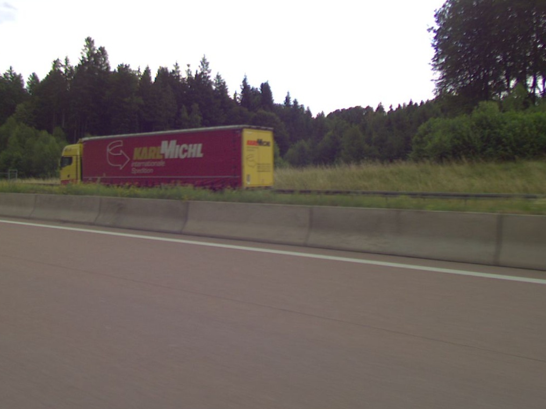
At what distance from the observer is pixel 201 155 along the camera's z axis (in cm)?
2813

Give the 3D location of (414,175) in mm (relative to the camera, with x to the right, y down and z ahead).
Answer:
(8797, -1807, 34929)

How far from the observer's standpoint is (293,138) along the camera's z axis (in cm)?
2615

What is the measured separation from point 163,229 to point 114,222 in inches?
78.6

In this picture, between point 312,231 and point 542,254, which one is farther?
point 312,231

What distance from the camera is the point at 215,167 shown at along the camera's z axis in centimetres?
2748

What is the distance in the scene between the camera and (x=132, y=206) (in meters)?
14.2

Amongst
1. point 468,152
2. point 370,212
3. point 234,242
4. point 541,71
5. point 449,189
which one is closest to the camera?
point 370,212

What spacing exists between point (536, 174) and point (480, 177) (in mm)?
2786

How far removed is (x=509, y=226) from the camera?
9.00 meters

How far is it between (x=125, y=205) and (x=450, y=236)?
28.1ft

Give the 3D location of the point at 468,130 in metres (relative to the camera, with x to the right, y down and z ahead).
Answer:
(12.67, -4.75, 36.44)

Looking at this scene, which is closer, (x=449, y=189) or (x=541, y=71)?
(x=449, y=189)

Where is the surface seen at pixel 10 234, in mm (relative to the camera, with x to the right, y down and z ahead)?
(-6260, 720, 12284)

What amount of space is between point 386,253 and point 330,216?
1445 mm

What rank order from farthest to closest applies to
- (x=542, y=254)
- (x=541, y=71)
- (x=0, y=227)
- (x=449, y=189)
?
(x=541, y=71) → (x=449, y=189) → (x=0, y=227) → (x=542, y=254)

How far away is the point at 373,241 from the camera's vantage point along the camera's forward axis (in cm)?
1015

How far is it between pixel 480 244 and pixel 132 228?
848 centimetres

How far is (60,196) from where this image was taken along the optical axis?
16227 millimetres

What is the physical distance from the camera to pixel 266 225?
11630mm

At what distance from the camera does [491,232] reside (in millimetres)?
9148

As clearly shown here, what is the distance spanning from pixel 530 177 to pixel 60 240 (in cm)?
2654

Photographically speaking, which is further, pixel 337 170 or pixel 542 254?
pixel 337 170
